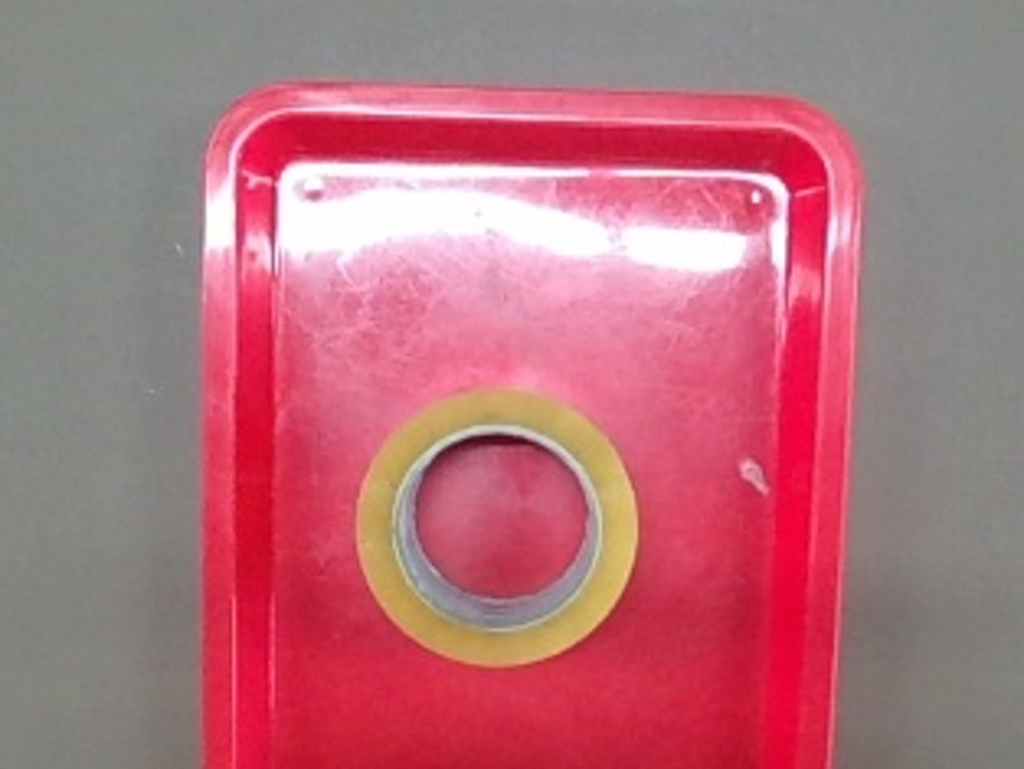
Would a sticker reading 'bigger of the pair' be misplaced if it went on the tape rather than the red tray at (570, 276)? Yes
Claim one: the red tray at (570, 276) is longer than the tape. Claim two: the red tray at (570, 276) is shorter than the tape. Which one can be accepted, claim one or claim two? Claim one
